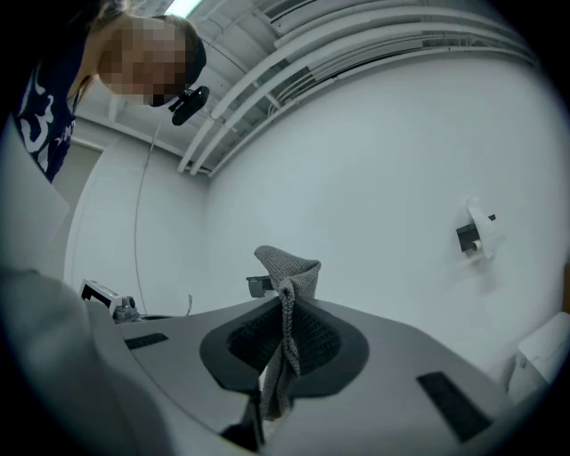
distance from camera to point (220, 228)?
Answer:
About 1467 mm
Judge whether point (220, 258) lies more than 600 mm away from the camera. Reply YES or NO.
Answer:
YES
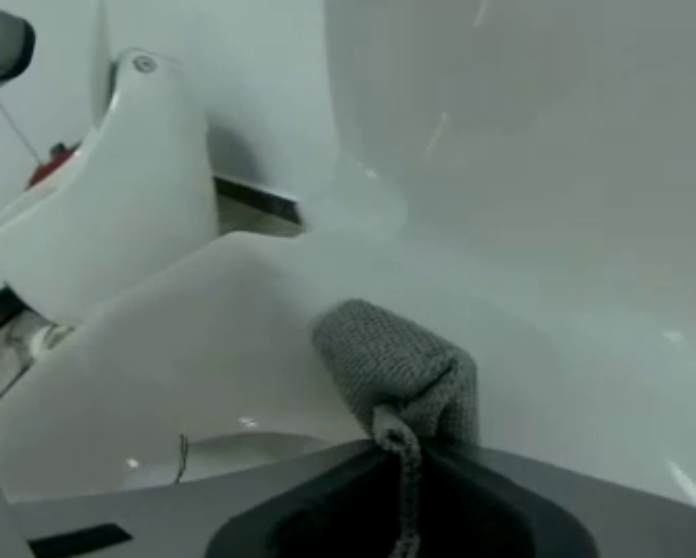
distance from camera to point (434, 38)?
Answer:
About 149 mm
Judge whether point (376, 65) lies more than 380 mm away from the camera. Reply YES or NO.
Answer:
NO
